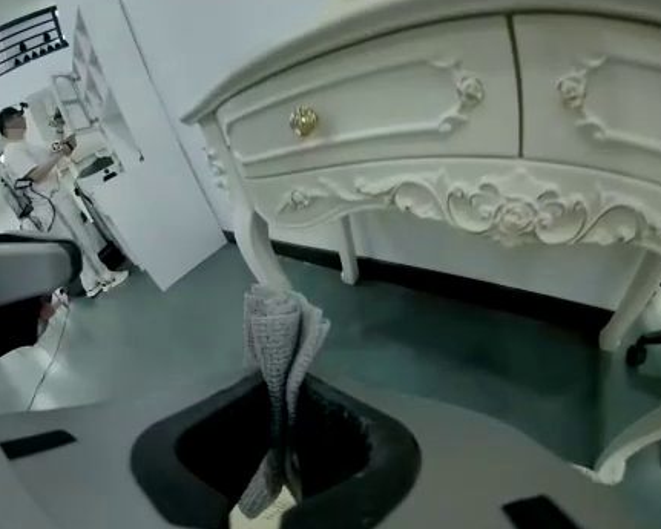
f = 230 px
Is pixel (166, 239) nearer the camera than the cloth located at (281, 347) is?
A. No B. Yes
A
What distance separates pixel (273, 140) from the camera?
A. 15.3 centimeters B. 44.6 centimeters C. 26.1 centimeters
C
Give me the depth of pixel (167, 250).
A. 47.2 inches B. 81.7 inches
A
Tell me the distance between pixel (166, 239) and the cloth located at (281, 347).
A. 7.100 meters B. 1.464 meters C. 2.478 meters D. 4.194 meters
B
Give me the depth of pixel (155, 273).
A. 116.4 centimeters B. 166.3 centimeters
A
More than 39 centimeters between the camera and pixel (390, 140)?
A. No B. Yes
A
